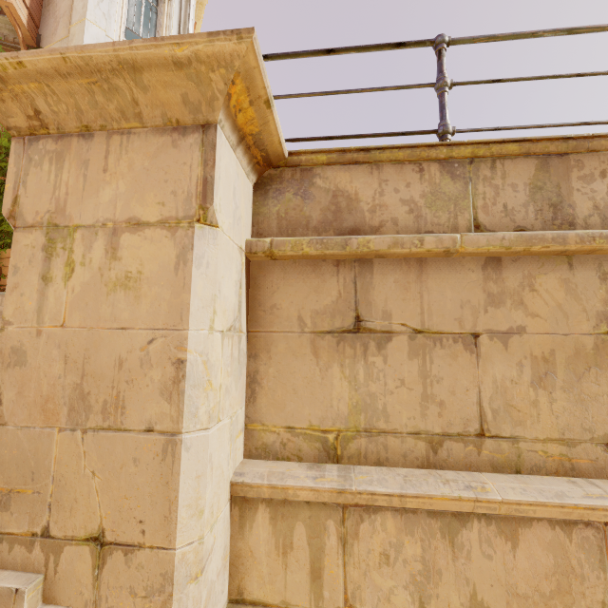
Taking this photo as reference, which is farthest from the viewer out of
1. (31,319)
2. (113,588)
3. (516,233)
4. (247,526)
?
(516,233)

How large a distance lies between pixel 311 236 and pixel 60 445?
1767mm

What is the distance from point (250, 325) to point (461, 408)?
4.68ft

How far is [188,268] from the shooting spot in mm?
1457

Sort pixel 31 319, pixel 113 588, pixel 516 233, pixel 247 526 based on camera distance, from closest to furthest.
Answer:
pixel 113 588, pixel 31 319, pixel 247 526, pixel 516 233

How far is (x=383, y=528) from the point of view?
1638mm

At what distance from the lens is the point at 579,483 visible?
1.67 meters

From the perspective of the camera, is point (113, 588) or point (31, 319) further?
point (31, 319)

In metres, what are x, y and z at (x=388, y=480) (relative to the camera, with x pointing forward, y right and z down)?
(1.69, 0.47, 0.98)

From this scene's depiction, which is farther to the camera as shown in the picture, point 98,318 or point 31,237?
point 31,237

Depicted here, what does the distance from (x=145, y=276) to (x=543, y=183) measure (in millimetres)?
2453

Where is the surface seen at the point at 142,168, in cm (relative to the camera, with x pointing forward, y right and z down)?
(155, -83, -69)

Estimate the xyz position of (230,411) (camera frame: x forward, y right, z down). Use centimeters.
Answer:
(172, -42, 61)

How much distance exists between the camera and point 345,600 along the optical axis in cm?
162

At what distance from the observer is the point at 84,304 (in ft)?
4.90

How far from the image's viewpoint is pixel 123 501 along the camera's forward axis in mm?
1354

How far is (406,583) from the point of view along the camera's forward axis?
1594mm

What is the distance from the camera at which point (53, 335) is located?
4.89 feet

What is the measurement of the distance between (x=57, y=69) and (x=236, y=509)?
2429mm

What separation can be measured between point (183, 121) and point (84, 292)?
99 centimetres

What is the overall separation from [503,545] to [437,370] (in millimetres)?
912

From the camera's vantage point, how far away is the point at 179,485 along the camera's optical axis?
1335mm

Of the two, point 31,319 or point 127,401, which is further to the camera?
point 31,319
